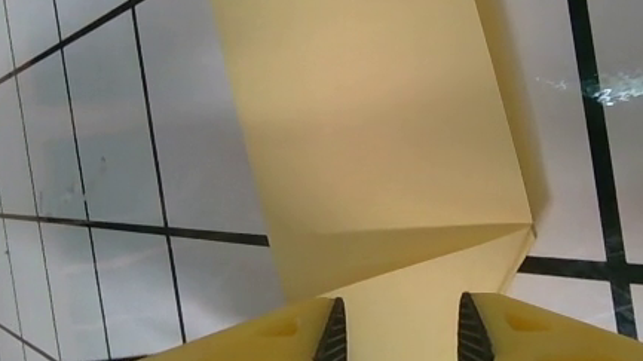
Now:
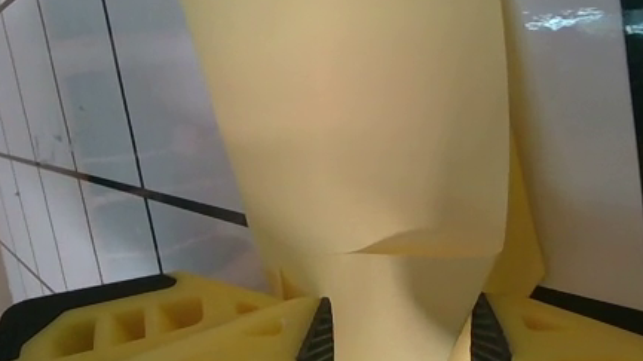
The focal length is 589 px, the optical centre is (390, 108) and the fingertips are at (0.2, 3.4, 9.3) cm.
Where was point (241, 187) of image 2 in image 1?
[267, 212]
